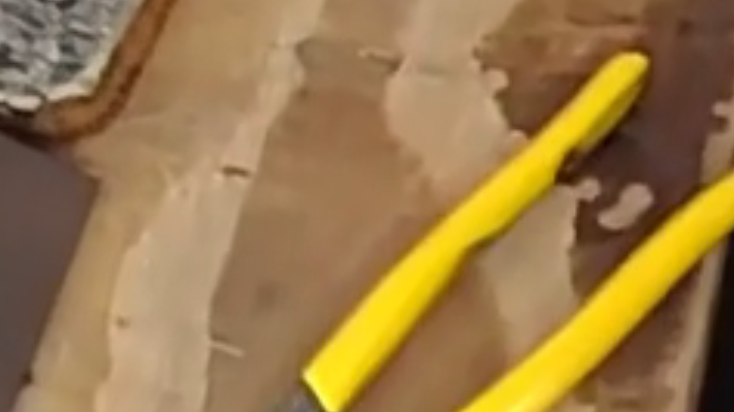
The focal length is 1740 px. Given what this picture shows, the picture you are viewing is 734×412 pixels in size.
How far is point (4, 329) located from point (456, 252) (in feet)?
0.361

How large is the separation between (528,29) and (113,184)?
10.8 centimetres

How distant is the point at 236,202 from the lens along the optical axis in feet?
1.405

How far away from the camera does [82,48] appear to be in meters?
0.431

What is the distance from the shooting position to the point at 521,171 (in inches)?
15.64

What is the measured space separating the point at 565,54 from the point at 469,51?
2.4 cm

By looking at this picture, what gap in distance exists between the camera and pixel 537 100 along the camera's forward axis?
42.0cm

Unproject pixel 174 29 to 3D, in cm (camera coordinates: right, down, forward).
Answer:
(-4.8, -4.4, 44.5)

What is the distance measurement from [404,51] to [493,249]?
58 mm

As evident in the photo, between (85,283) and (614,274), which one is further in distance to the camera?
(85,283)

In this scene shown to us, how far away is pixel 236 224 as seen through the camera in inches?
16.81

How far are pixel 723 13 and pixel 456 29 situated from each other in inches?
2.58

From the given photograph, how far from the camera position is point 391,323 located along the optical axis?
0.395m

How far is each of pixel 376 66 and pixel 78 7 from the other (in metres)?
0.074

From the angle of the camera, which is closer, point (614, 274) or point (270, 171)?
point (614, 274)

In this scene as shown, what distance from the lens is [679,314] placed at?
390 millimetres

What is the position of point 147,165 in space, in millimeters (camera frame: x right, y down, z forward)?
(-53, -10, 433)

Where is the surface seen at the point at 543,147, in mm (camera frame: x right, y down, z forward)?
(41, -14, 398)

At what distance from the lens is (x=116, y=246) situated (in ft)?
1.403

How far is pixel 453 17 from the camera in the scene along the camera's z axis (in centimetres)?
43.1
